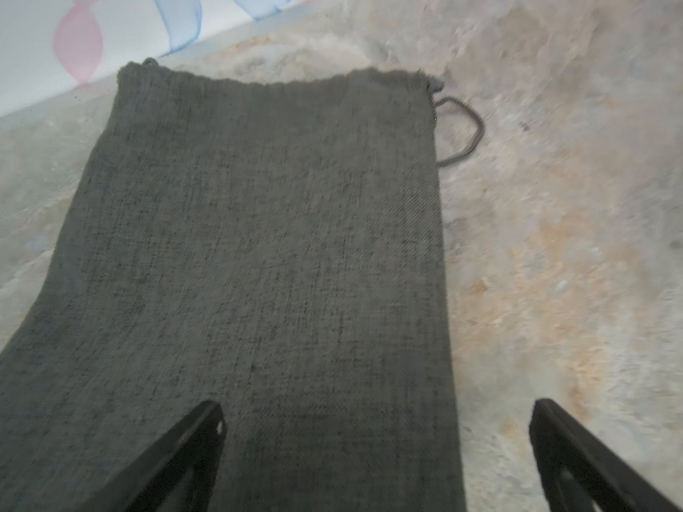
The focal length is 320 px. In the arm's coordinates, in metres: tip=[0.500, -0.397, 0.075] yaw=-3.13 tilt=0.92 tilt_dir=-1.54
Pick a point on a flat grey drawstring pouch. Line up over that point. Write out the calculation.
Flat grey drawstring pouch: pixel (249, 261)
Spot straight below the gripper: (380, 407)
Gap right in the image ≈ -0.066 m
Gap up in the image ≈ 0.061 m
Image right, in the arm's axes = (cos(yaw), sin(yaw)) = (cos(-3.13), sin(-3.13)) = (-1.000, -0.012)
Image up, in the arm's axes = (-sin(yaw), cos(yaw)) = (0.012, -1.000)
Move = gap right × image right + gap up × image up = -0.066 × (-1.000, -0.012) + 0.061 × (0.012, -1.000) = (0.067, -0.060) m
Goal = tip + move = (0.500, -0.397) + (0.067, -0.060) = (0.567, -0.457) m
Distance to move = √(0.067² + (-0.060)²) = 0.090 m
Lined up to begin with (within 0.02 m)? 0.090 ≥ 0.02, so no
